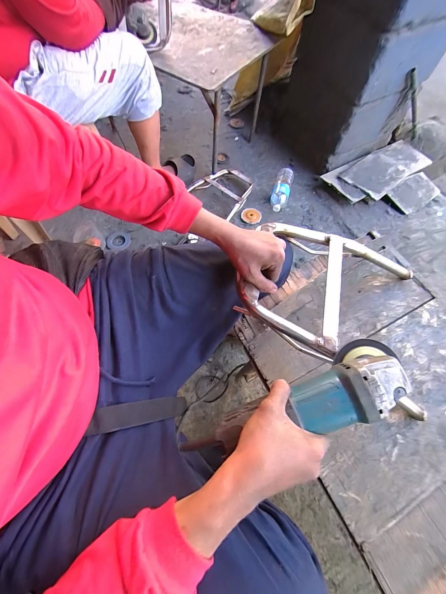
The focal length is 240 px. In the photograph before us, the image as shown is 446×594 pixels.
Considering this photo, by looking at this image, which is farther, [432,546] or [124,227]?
[124,227]

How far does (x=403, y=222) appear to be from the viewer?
3.592 feet

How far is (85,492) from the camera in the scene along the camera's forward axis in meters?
0.28

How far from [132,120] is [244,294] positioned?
888mm

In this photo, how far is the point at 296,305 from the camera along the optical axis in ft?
1.70

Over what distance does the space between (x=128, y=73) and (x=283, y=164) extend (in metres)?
0.79

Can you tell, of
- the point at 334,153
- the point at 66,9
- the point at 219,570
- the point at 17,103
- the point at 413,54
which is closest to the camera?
the point at 17,103

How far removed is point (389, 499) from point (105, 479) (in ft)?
1.37

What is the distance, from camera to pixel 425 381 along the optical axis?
456 mm

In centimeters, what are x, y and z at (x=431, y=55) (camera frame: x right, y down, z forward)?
(75.5, -87.7, 88.5)

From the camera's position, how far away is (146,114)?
0.86 m

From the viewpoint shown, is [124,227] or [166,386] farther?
[124,227]

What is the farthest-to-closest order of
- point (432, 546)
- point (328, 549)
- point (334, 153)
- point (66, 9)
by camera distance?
point (334, 153) > point (328, 549) > point (66, 9) > point (432, 546)

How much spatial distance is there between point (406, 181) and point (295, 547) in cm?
141.3

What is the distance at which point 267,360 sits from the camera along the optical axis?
1.521 feet

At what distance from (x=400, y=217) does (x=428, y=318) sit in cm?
81.3

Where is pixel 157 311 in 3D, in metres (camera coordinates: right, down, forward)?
(-0.106, 0.023, 0.394)

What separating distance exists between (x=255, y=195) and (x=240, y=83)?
25.90 inches

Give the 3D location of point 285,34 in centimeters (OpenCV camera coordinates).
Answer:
(23.1, -97.9, 90.8)

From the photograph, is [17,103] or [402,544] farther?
[402,544]

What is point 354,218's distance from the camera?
1106 mm

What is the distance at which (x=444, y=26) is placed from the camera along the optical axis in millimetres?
813

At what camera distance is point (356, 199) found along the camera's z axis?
3.616 feet
